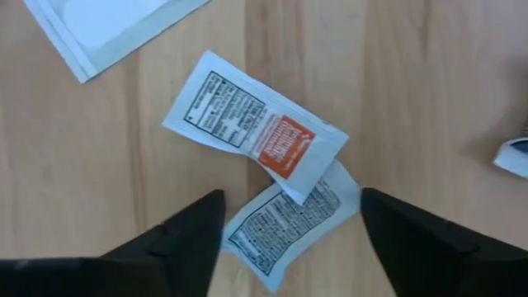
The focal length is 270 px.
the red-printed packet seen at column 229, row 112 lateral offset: left 24 millimetres
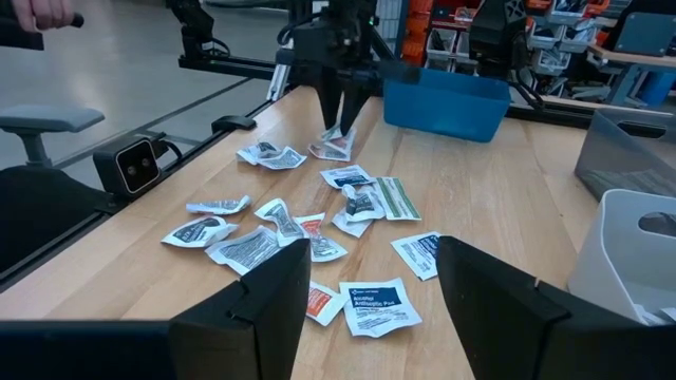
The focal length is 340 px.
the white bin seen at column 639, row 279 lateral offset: right 234 millimetres
